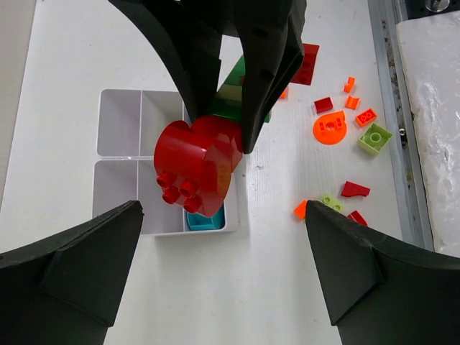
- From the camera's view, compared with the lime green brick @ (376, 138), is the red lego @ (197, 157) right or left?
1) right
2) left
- 2)
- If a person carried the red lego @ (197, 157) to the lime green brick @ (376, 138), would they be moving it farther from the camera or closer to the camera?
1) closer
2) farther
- 2)
